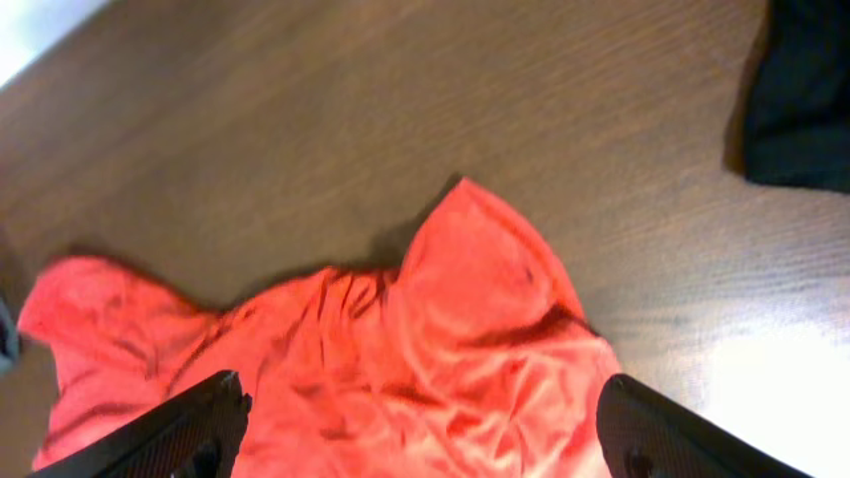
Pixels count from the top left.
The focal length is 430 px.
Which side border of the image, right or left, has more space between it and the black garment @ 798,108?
left
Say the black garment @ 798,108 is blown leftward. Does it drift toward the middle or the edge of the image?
the middle
